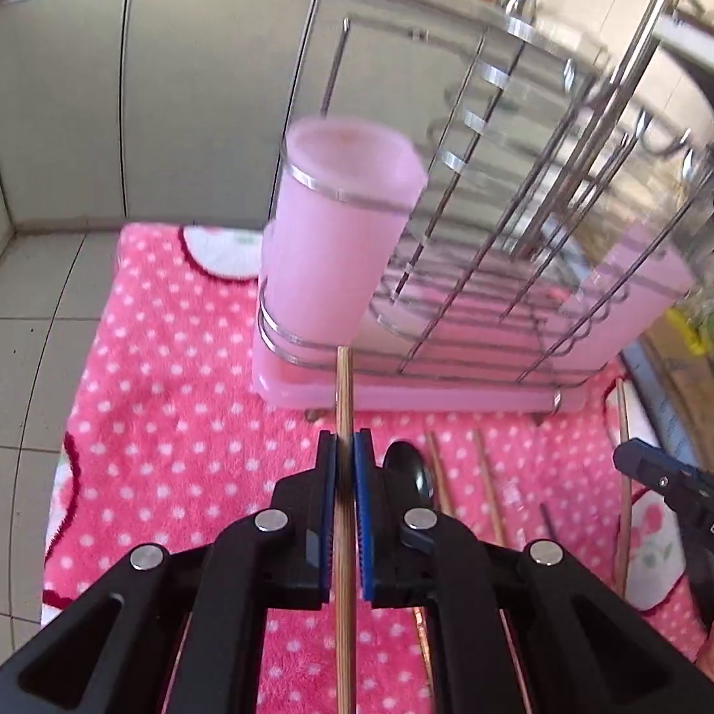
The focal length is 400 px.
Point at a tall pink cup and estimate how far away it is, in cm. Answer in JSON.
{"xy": [354, 180], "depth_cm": 14.5}
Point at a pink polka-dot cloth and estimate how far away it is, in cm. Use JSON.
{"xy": [172, 448], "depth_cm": 22.3}
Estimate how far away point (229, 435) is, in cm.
24.0
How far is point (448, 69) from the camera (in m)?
0.778
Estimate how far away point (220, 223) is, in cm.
104.2
